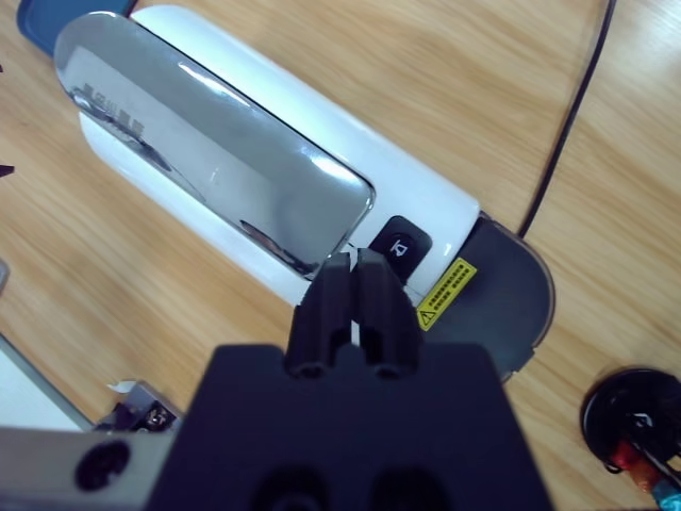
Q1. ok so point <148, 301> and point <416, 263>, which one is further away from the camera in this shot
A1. Checking point <148, 301> against point <416, 263>, the farther from the camera turns out to be point <148, 301>.

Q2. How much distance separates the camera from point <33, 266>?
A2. Point <33, 266> has a depth from the camera of 43 centimetres.

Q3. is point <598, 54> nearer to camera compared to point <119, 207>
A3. Yes

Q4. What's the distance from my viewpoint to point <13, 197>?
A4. The distance from the camera to point <13, 197> comes out to 43 centimetres.

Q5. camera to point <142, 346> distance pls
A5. The distance between the lens and point <142, 346> is 41 centimetres.

